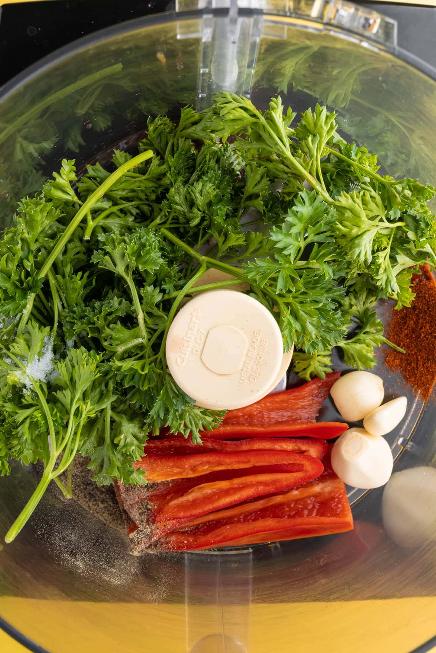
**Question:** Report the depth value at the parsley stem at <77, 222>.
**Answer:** 24.3 cm.

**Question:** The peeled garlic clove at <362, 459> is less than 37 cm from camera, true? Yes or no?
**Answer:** Yes.

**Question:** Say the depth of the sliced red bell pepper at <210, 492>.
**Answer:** 28.0 cm.

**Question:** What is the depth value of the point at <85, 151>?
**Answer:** 29.4 cm.

